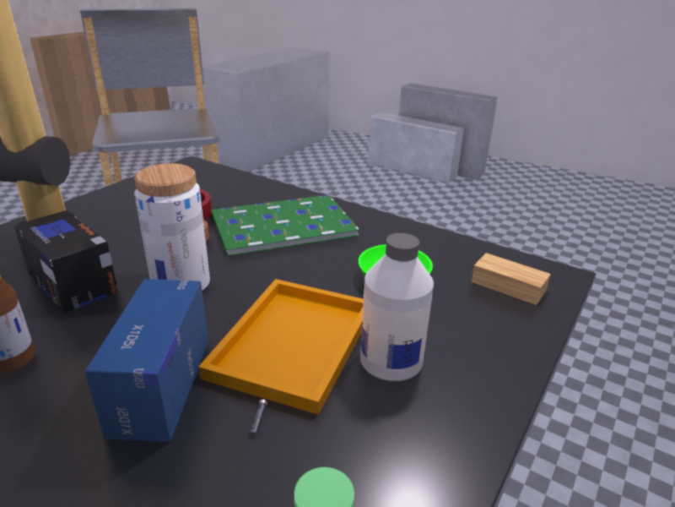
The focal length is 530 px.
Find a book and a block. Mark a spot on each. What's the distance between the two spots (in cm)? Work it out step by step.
Book: at (281, 224), depth ≈ 78.7 cm
Block: at (510, 278), depth ≈ 64.5 cm
Gap across the image ≈ 30.4 cm
Depth gap = 78.7 - 64.5 = 14.2 cm
Distance = sqrt(gap across the image^2 + depth gap^2) = sqrt(30.4^2 + 14.2^2) = 33.6 cm
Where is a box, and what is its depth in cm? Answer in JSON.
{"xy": [67, 259], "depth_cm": 58.0}
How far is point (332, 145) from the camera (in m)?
3.300
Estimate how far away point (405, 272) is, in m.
0.475
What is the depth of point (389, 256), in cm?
47.7
